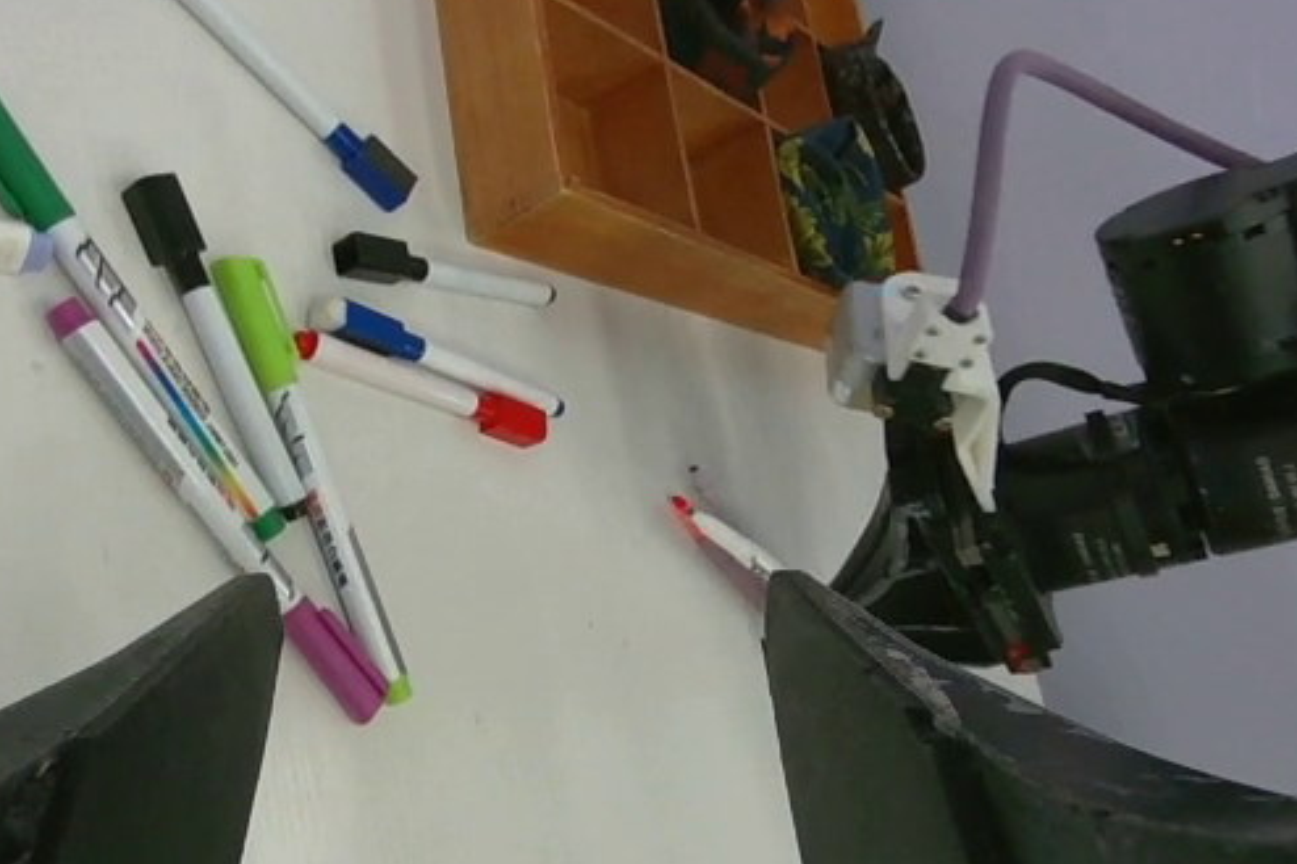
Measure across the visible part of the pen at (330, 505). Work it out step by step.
Actual span: about 13.8 cm
Edge pixels: (233, 257), (406, 697)
Span in pixels = sqrt((406 - 233)^2 + (697 - 257)^2) = 473 px
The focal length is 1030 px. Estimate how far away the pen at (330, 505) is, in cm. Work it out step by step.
Distance = focal length * actual span / span in pixels = 1030 * 13.8 / 473 = 30.1 cm
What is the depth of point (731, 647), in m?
0.45
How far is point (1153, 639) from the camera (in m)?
0.73
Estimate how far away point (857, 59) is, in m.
0.56
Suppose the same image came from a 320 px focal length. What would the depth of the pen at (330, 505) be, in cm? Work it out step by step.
Distance = focal length * actual span / span in pixels = 320 * 13.8 / 473 = 9.3 cm
